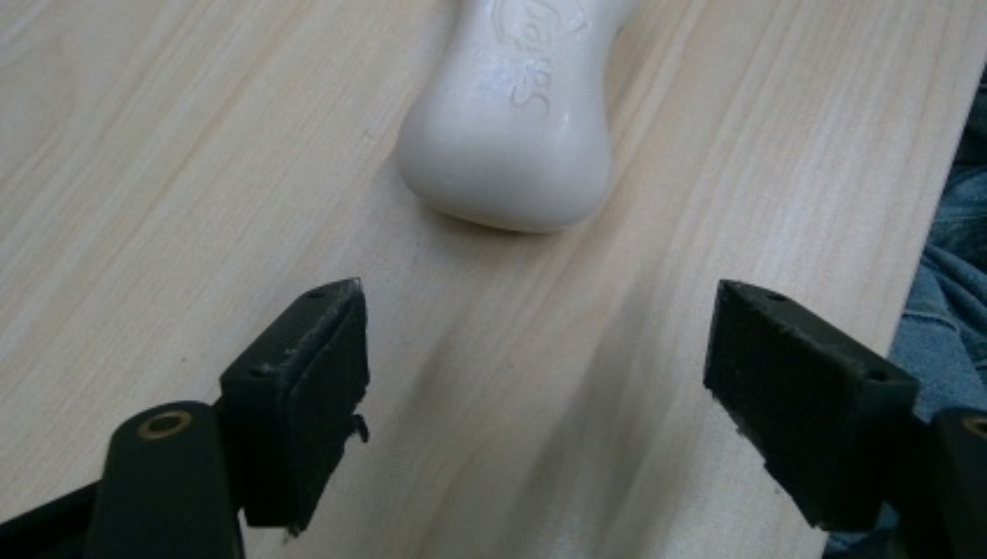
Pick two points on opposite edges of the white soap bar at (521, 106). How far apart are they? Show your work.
Real size ≈ 4.2 cm
Edges: (423, 92), (603, 119)
Apparent size = √((603 - 423)² + (119 - 92)²) = 182 px
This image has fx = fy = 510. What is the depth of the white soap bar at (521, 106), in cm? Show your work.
Distance = focal length · real size / apparent size = 510 · 4.2 / 182 = 11.8 cm
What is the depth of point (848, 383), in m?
0.07
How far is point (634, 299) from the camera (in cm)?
13.0
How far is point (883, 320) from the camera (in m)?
0.13
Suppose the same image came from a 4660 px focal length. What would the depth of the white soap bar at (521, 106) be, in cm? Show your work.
Distance = focal length · real size / apparent size = 4660 · 4.2 / 182 = 107.5 cm
